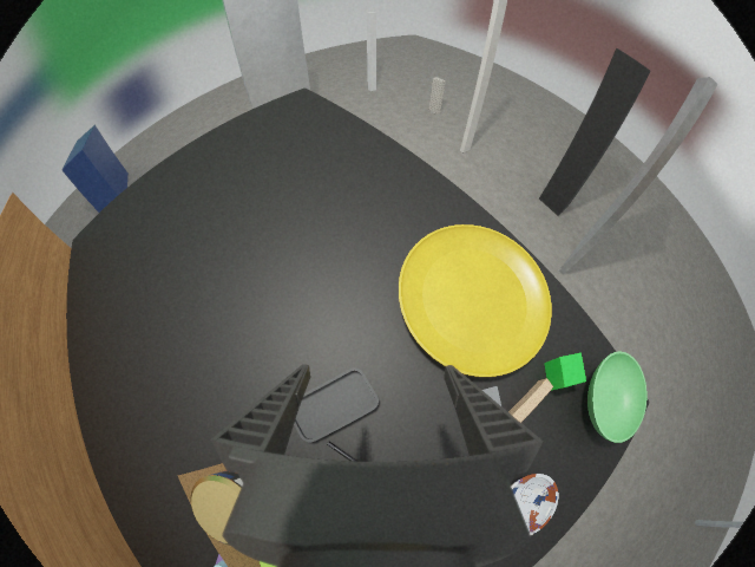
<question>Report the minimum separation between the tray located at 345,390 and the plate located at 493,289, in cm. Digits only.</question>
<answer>7</answer>
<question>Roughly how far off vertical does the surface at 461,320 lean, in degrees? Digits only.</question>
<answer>90</answer>
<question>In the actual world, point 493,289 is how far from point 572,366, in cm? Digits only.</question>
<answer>15</answer>
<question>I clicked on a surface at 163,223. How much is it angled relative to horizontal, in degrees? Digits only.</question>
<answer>0</answer>
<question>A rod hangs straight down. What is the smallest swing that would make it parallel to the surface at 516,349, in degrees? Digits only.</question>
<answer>68</answer>
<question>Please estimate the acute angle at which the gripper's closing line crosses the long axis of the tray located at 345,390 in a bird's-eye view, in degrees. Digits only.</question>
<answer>31</answer>
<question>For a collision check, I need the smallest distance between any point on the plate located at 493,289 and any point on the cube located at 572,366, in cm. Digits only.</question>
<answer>2</answer>
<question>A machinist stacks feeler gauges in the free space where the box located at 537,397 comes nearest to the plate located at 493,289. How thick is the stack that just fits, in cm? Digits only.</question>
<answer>3</answer>
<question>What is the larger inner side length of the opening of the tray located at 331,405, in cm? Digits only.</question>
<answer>9</answer>
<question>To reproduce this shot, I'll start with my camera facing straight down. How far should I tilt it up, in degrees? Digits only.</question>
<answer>26</answer>
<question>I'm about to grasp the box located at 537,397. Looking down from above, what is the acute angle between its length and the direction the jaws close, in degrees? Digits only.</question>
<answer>35</answer>
